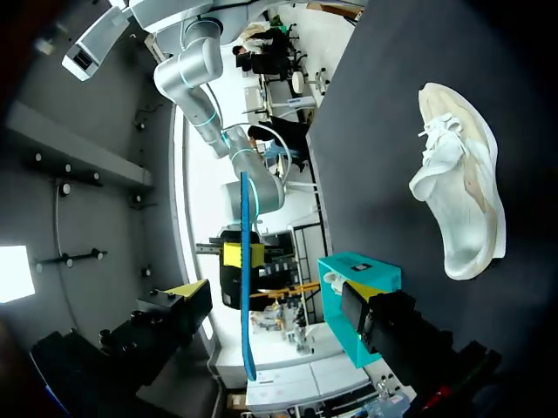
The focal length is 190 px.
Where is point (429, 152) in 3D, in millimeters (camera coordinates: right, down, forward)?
(191, -77, 164)

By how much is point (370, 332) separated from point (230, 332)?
156.65 inches

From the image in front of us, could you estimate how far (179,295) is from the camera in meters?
0.071

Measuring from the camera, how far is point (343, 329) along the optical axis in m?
0.589

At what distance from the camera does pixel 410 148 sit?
0.966ft

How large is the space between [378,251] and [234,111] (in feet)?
12.216

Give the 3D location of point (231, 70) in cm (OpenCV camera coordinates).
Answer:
(-108.4, -337.6, 329.4)

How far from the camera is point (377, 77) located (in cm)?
30.8

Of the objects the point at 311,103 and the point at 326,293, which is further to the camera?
the point at 311,103

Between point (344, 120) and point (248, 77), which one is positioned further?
point (248, 77)

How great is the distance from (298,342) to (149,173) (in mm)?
4038

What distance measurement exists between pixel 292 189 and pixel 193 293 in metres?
3.191

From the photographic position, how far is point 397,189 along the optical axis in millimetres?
370

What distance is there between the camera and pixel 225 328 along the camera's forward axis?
10.183 feet

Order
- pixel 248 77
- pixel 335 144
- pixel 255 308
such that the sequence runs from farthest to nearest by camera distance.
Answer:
pixel 248 77 → pixel 255 308 → pixel 335 144

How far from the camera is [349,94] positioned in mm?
461

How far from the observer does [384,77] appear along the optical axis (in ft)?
0.936

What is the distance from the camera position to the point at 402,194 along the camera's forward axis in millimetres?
355

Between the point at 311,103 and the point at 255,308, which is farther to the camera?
the point at 311,103

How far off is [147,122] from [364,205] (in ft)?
13.697

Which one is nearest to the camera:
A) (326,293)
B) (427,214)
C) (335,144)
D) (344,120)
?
(427,214)

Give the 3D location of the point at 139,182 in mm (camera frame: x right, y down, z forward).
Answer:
(-2221, -502, 2323)

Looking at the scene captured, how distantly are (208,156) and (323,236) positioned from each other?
2602 mm
